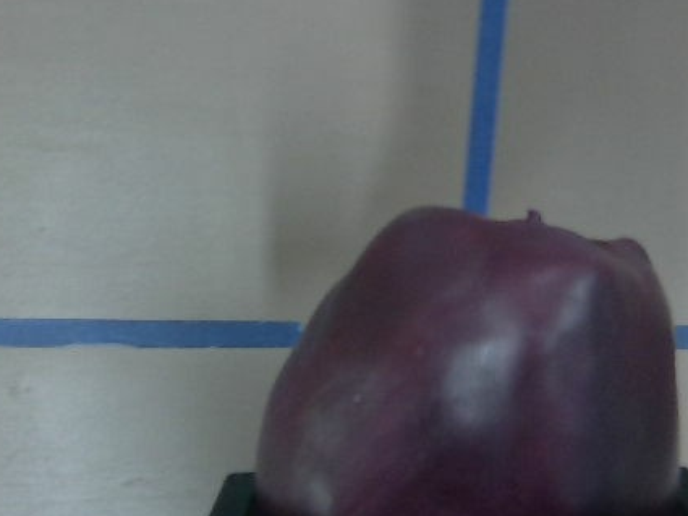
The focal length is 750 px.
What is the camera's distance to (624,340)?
12.4cm

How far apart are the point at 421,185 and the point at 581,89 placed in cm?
7.0

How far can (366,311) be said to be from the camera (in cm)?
13.6

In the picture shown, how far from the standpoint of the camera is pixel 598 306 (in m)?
0.121

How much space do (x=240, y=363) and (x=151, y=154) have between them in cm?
8.0

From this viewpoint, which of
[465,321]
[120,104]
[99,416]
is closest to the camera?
[465,321]

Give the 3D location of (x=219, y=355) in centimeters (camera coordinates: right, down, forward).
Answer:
(-4.4, 3.5, 27.4)

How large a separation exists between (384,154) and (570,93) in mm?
73

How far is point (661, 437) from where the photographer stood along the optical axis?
13.6 centimetres

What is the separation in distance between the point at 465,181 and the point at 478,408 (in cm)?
16.4

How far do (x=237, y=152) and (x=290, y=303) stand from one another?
57 millimetres

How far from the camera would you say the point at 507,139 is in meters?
0.271

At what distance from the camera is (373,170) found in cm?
26.7

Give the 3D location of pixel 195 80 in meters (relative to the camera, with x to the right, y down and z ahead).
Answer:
(-0.050, -0.060, 0.254)

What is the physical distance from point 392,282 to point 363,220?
0.453 ft

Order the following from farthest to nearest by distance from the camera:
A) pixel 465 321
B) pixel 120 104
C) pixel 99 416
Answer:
pixel 99 416 > pixel 120 104 > pixel 465 321

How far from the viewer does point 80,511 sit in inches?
11.01

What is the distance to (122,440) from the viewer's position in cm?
27.6

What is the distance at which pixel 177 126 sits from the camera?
0.841ft

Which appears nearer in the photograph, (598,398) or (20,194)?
(598,398)

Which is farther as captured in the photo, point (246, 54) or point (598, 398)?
point (246, 54)

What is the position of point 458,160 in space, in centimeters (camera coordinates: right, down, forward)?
(4.2, -3.5, 27.0)

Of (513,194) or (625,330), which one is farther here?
(513,194)
